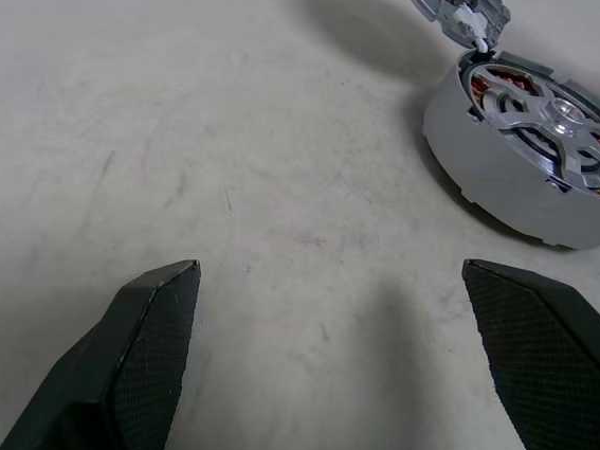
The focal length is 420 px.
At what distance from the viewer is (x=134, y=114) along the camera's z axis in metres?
0.131

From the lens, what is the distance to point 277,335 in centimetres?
10.0

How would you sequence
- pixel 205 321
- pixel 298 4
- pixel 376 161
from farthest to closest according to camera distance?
pixel 298 4 → pixel 376 161 → pixel 205 321

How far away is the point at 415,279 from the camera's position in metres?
0.124

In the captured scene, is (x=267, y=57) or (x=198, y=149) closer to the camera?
(x=198, y=149)

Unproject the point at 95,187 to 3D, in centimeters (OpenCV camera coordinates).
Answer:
(-5.5, -1.0, 11.1)

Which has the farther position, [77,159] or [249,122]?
[249,122]

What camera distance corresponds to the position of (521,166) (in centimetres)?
13.6

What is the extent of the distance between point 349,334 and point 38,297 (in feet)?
0.238

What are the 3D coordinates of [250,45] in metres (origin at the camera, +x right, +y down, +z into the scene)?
(-0.021, -0.075, 0.175)

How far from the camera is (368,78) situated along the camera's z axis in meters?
0.187

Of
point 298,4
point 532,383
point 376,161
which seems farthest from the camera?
point 298,4

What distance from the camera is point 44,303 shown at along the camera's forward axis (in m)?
0.087

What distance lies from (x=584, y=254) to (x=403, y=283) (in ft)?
0.286

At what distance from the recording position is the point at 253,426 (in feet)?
0.279

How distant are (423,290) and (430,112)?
0.080m

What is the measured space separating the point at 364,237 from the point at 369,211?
0.45 inches

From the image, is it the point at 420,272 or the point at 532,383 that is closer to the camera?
the point at 532,383

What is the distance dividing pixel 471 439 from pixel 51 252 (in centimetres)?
10.8

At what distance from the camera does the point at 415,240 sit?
13.4 cm

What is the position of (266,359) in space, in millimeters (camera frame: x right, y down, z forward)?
(-8, 31, 95)

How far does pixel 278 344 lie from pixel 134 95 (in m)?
0.095

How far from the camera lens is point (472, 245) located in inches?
5.63
